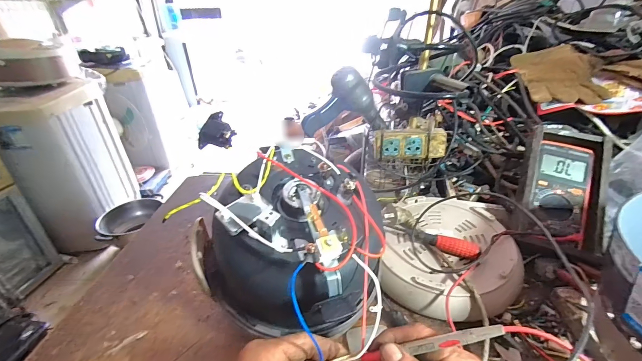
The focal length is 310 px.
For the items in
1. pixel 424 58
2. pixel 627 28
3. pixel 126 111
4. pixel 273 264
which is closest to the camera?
pixel 273 264

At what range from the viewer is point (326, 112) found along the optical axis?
586mm

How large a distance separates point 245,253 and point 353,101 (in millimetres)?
398

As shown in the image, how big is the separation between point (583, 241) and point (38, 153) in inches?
69.62

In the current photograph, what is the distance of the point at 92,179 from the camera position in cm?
148.5

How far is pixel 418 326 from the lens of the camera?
10.24 inches

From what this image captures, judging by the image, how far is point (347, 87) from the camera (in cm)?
57.7

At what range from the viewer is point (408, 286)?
1.341 feet

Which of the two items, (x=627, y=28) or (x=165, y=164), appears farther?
(x=165, y=164)

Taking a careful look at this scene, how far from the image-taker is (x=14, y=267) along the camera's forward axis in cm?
119.1

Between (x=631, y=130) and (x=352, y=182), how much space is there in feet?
2.383

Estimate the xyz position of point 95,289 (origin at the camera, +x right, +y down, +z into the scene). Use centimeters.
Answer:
(-31.3, 15.1, 42.5)

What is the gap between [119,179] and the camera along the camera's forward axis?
5.538ft

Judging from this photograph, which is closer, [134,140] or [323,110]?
[323,110]

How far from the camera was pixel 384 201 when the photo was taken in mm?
652

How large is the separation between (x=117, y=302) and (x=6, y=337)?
108.1 cm

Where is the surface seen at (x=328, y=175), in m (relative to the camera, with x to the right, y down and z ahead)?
(0.009, -0.005, 0.349)

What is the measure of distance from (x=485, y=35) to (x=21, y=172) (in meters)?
1.775

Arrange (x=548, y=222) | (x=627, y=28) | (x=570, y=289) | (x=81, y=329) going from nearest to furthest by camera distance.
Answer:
(x=81, y=329), (x=570, y=289), (x=548, y=222), (x=627, y=28)

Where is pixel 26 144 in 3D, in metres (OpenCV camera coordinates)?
(-1.183, -0.146, 1.231)

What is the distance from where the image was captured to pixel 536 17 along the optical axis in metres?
0.851

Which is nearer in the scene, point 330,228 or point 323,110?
point 330,228

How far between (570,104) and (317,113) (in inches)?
20.19
